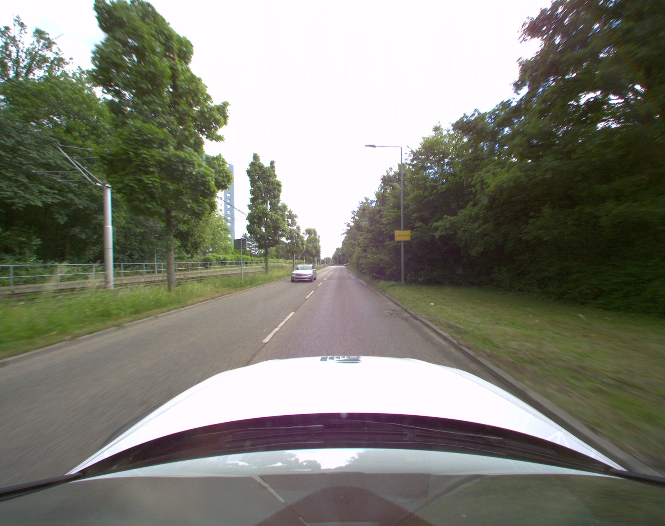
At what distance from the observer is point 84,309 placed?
237 inches

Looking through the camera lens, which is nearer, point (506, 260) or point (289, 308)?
point (289, 308)

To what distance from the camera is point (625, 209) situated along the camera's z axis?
18.1 feet

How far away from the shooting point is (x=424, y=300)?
29.0 feet

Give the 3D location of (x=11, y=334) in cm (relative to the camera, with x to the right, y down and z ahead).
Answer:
(-570, 127, 436)

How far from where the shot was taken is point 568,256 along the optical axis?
849 cm

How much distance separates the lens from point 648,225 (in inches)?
255

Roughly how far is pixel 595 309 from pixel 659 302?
1445 millimetres

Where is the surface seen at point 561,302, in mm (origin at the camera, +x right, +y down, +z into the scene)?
(7468, 1351, 8264)

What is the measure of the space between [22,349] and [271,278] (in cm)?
1634

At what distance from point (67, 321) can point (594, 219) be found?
13134 mm

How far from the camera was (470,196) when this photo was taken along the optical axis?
12.6 metres

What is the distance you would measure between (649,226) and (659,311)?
2.13 meters

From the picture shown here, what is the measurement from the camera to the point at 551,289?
28.6 feet

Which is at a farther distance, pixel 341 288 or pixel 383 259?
pixel 383 259

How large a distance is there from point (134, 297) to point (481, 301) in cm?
1103

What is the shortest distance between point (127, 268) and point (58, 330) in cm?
2472

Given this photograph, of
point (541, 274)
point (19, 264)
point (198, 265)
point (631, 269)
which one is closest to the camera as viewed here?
point (631, 269)

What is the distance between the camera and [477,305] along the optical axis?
7455 millimetres

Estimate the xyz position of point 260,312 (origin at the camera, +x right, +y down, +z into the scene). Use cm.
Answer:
(-240, 157, 779)

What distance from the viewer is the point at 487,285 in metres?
12.9

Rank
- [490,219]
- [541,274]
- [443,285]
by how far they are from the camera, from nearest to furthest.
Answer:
[541,274]
[490,219]
[443,285]
